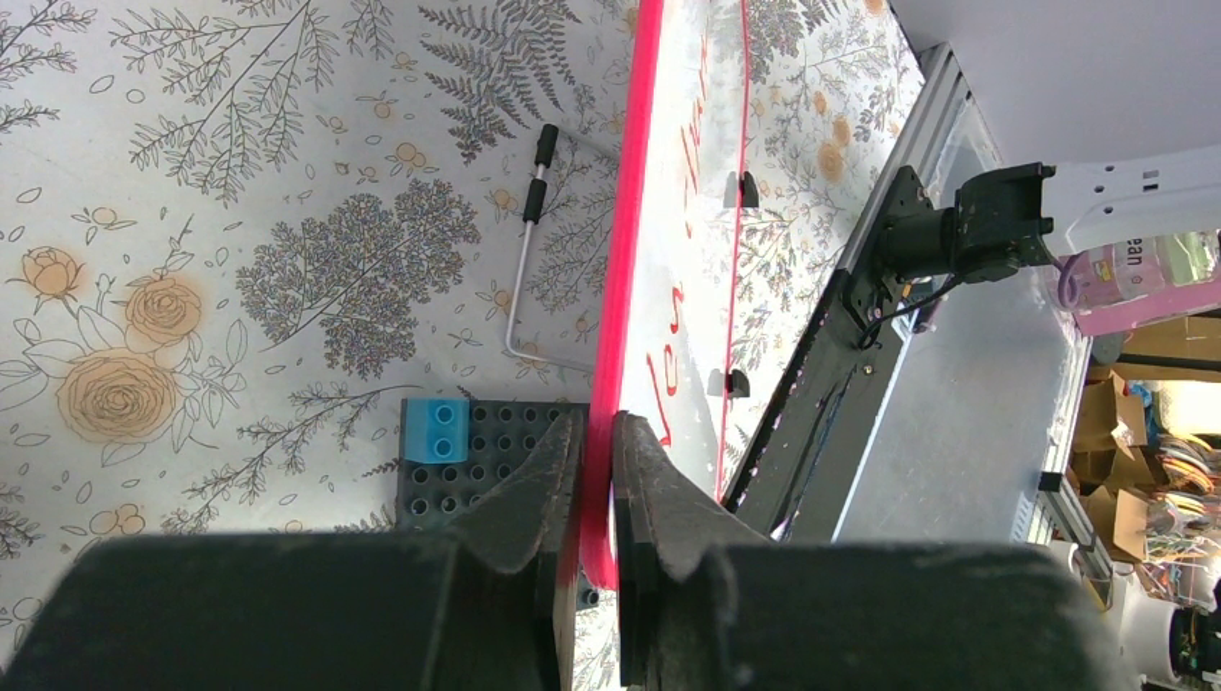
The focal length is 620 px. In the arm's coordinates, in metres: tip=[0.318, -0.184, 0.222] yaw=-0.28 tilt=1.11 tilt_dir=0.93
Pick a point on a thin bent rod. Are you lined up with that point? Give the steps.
Thin bent rod: at (536, 195)
Spot straight below the gripper: (367, 426)
Offset right in the image ≈ 0.089 m
Offset up in the image ≈ 0.141 m
Image right, in the arm's axes = (cos(yaw), sin(yaw)) = (cos(-0.28), sin(-0.28)) = (0.961, -0.276)
Image up, in the arm's axes = (-sin(yaw), cos(yaw)) = (0.276, 0.961)
Move = offset right × image right + offset up × image up = 0.089 × (0.961, -0.276) + 0.141 × (0.276, 0.961) = (0.124, 0.111) m
Target = tip + move = (0.318, -0.184) + (0.124, 0.111) = (0.442, -0.073) m
Distance to move = √(0.124² + 0.111²) = 0.166 m
Lined up (within 0.02 m)? 0.166 ≥ 0.02, so no
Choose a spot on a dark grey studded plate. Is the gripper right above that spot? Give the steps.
Dark grey studded plate: at (490, 454)
Spot straight below the gripper: (367, 426)
Offset right in the image ≈ 0.065 m
Offset up in the image ≈ -0.015 m
Image right, in the arm's axes = (cos(yaw), sin(yaw)) = (cos(-0.28), sin(-0.28)) = (0.961, -0.276)
Image up, in the arm's axes = (-sin(yaw), cos(yaw)) = (0.276, 0.961)
Move = offset right × image right + offset up × image up = 0.065 × (0.961, -0.276) + (-0.015) × (0.276, 0.961) = (0.058, -0.032) m
Target = tip + move = (0.318, -0.184) + (0.058, -0.032) = (0.376, -0.216) m
Distance to move = √(0.058² + (-0.032)²) = 0.066 m
Lined up (within 0.02 m)? 0.066 ≥ 0.02, so no
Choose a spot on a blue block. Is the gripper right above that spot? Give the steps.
Blue block: at (436, 429)
Spot straight below the gripper: (367, 426)
Offset right in the image ≈ 0.027 m
Offset up in the image ≈ -0.002 m
Image right, in the arm's axes = (cos(yaw), sin(yaw)) = (cos(-0.28), sin(-0.28)) = (0.961, -0.276)
Image up, in the arm's axes = (-sin(yaw), cos(yaw)) = (0.276, 0.961)
Move = offset right × image right + offset up × image up = 0.027 × (0.961, -0.276) + (-0.002) × (0.276, 0.961) = (0.025, -0.009) m
Target = tip + move = (0.318, -0.184) + (0.025, -0.009) = (0.343, -0.193) m
Distance to move = √(0.025² + (-0.009)²) = 0.027 m
Lined up (within 0.02 m)? 0.027 ≥ 0.02, so no
